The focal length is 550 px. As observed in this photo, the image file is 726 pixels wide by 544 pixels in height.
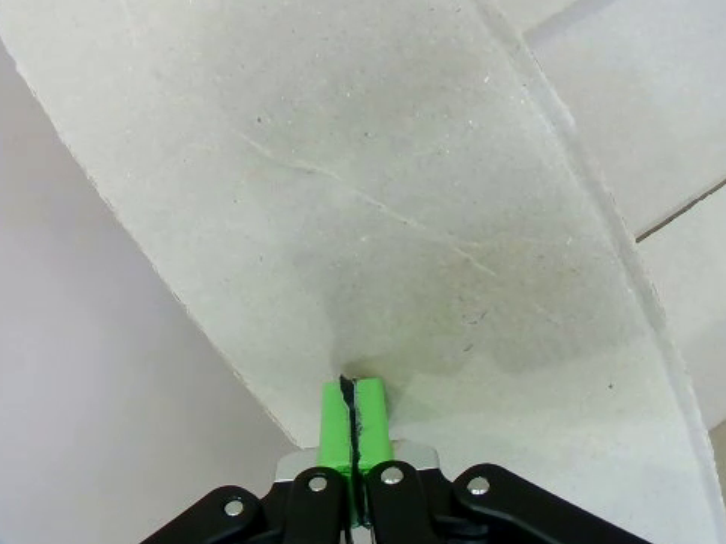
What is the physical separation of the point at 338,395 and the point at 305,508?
4.5cm

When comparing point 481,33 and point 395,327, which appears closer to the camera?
point 481,33

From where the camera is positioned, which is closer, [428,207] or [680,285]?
[428,207]

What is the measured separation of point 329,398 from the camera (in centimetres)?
13.6

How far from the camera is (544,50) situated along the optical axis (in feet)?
0.614

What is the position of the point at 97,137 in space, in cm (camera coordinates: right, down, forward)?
(-7.3, -3.7, 13.6)

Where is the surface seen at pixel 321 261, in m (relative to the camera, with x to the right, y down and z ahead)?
(-0.010, -0.003, 0.131)

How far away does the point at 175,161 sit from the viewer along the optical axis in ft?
0.426

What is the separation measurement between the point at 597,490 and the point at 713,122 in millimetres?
154

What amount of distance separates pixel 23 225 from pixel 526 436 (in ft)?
0.794

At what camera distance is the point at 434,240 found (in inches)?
4.74

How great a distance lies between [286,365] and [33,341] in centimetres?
19.2

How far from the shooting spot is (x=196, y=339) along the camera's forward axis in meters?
0.248

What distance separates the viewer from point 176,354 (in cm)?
25.1

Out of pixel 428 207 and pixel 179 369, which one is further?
pixel 179 369

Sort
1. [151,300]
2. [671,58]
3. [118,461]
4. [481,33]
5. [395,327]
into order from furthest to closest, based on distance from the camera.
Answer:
[118,461] > [151,300] > [671,58] > [395,327] > [481,33]

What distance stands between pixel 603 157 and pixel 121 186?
0.174 meters

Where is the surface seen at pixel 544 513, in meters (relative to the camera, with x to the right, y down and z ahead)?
(0.034, 0.044, 0.090)

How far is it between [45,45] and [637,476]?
213 mm

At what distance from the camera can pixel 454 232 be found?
119mm

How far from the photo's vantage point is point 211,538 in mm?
86

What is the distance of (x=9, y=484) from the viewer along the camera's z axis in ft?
1.016

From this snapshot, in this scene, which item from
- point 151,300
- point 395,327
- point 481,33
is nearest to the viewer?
point 481,33
